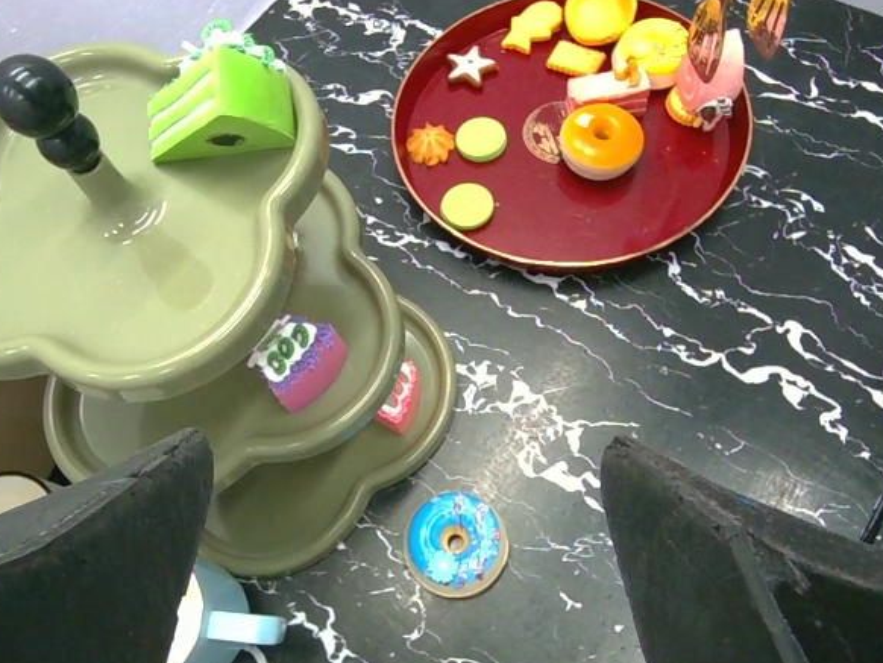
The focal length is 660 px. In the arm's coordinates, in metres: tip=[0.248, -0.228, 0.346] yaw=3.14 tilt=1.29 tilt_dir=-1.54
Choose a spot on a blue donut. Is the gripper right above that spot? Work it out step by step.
Blue donut: at (455, 518)
Going straight down, the gripper lands at: (457, 575)
Gap right in the image ≈ 0.000 m
Gap up in the image ≈ 0.038 m
Image right, in the arm's axes = (cos(yaw), sin(yaw)) = (cos(3.14), sin(3.14)) = (-1.000, 0.002)
Image up, in the arm's axes = (-sin(yaw), cos(yaw)) = (-0.002, -1.000)
Move = gap right * image right + gap up * image up = 0.000 * (-1.000, 0.002) + 0.038 * (-0.002, -1.000) = (0.000, -0.038) m
Goal = tip + move = (0.248, -0.228) + (0.000, -0.038) = (0.248, -0.266) m
Length of the move = sqrt(0.000^2 + (-0.038)^2) = 0.038 m
Lined up (within 0.02 m)? 0.038 >= 0.02, so no
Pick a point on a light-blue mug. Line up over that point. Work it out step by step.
Light-blue mug: at (219, 630)
Going straight down, the gripper lands at: (457, 575)
Gap right in the image ≈ -0.130 m
Gap up in the image ≈ -0.034 m
Image right, in the arm's axes = (cos(yaw), sin(yaw)) = (cos(3.14), sin(3.14)) = (-1.000, 0.002)
Image up, in the arm's axes = (-sin(yaw), cos(yaw)) = (-0.002, -1.000)
Move = gap right * image right + gap up * image up = -0.130 * (-1.000, 0.002) + (-0.034) * (-0.002, -1.000) = (0.130, 0.034) m
Goal = tip + move = (0.248, -0.228) + (0.130, 0.034) = (0.378, -0.194) m
Length of the move = sqrt(0.130^2 + 0.034^2) = 0.134 m
Lined up before the move (within 0.02 m)? 0.134 >= 0.02, so no
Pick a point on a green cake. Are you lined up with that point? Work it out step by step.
Green cake: at (223, 108)
Going straight down, the gripper lands at: (457, 575)
Gap right in the image ≈ -0.079 m
Gap up in the image ≈ 0.155 m
Image right, in the arm's axes = (cos(yaw), sin(yaw)) = (cos(3.14), sin(3.14)) = (-1.000, 0.002)
Image up, in the arm's axes = (-sin(yaw), cos(yaw)) = (-0.002, -1.000)
Move = gap right * image right + gap up * image up = -0.079 * (-1.000, 0.002) + 0.155 * (-0.002, -1.000) = (0.079, -0.155) m
Goal = tip + move = (0.248, -0.228) + (0.079, -0.155) = (0.327, -0.383) m
Length of the move = sqrt(0.079^2 + (-0.155)^2) = 0.174 m
Lined up (within 0.02 m)? 0.174 >= 0.02, so no
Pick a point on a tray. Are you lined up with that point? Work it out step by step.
Tray: at (571, 225)
Going straight down, the gripper lands at: (457, 575)
Gap right in the image ≈ 0.101 m
Gap up in the image ≈ 0.280 m
Image right, in the arm's axes = (cos(yaw), sin(yaw)) = (cos(3.14), sin(3.14)) = (-1.000, 0.002)
Image up, in the arm's axes = (-sin(yaw), cos(yaw)) = (-0.002, -1.000)
Move = gap right * image right + gap up * image up = 0.101 * (-1.000, 0.002) + 0.280 * (-0.002, -1.000) = (-0.102, -0.280) m
Goal = tip + move = (0.248, -0.228) + (-0.102, -0.280) = (0.146, -0.508) m
Length of the move = sqrt((-0.102)^2 + (-0.280)^2) = 0.298 m
Lined up (within 0.02 m)? 0.298 >= 0.02, so no
